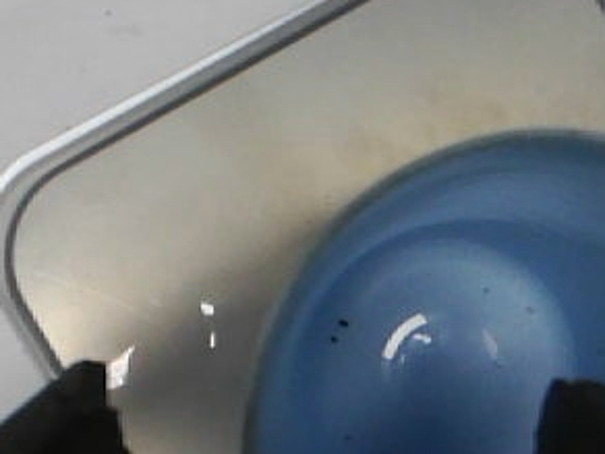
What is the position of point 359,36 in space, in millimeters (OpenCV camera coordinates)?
(12, -38, 204)

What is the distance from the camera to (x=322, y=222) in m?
0.203

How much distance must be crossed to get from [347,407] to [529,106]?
2.84 inches

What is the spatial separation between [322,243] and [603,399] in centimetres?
4.6

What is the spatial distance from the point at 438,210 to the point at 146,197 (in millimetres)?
69

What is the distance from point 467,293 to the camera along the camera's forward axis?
18.6 centimetres

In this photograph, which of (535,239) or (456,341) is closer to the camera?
(535,239)

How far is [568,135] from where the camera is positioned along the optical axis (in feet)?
0.397

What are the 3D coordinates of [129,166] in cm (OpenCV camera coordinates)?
(-3.4, -1.2, 20.1)

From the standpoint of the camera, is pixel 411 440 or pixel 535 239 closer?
pixel 535 239

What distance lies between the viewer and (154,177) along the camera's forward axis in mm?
201

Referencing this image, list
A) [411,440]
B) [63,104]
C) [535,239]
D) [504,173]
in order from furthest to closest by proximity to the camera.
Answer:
[63,104], [411,440], [535,239], [504,173]

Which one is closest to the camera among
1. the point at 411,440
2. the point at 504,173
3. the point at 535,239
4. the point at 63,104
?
the point at 504,173

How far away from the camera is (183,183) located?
0.201 metres

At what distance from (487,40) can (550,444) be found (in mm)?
109

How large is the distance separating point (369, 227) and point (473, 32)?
7.7cm

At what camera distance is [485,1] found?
0.206 metres

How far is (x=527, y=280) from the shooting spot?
176mm

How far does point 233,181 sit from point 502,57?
0.199 feet

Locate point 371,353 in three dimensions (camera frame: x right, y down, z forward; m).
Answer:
(0.013, 0.024, 0.189)

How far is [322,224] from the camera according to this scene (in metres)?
0.203

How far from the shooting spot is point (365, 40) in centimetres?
20.4

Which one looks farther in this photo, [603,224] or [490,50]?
[490,50]
